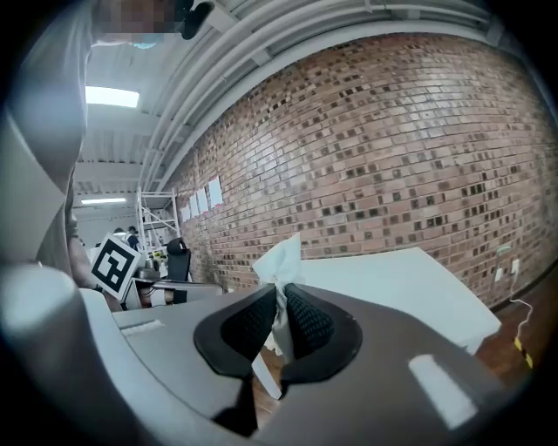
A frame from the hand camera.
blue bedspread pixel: No blue bedspread in view.
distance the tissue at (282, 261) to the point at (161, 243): 123.0 inches.
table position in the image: (391, 283)
